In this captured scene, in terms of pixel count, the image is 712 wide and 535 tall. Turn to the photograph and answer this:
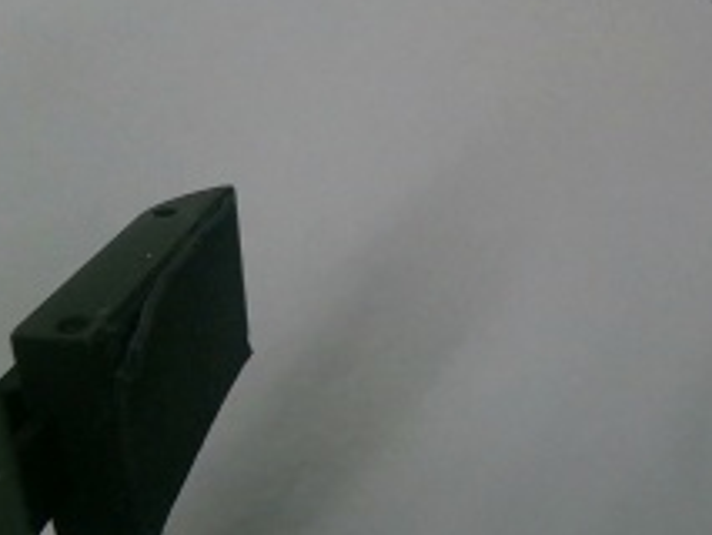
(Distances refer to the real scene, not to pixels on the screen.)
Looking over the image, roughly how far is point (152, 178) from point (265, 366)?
0.048 m

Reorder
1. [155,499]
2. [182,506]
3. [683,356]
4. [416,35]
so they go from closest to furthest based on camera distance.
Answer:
[155,499] < [182,506] < [683,356] < [416,35]

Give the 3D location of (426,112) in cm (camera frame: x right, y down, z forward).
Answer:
(1.8, -3.9, 17.7)

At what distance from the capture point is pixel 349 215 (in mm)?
165

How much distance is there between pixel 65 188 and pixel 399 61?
0.083 metres

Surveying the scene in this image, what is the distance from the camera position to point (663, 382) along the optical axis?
0.159m

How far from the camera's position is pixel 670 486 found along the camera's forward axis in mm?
151

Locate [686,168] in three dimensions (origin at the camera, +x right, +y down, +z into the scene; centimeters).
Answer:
(8.8, -2.6, 18.2)

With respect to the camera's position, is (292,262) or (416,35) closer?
(292,262)

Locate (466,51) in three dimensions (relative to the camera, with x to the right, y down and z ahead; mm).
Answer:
(29, -57, 186)

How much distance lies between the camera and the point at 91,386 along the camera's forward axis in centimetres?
7.1

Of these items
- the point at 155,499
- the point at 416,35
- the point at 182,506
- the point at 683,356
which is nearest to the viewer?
the point at 155,499

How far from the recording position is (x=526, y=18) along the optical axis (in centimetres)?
19.4

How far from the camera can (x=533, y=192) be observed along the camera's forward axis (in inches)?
6.82

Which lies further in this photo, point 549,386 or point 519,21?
point 519,21

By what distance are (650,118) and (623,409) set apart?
0.081 meters

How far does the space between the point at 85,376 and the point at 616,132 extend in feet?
0.503

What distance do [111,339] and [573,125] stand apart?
14.3cm

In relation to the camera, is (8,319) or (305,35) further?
(305,35)

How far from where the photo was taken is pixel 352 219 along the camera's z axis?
16.4cm

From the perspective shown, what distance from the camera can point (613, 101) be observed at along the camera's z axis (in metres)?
0.187

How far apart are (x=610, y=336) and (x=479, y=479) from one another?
1.78 inches

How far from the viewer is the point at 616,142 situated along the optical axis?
18.2cm
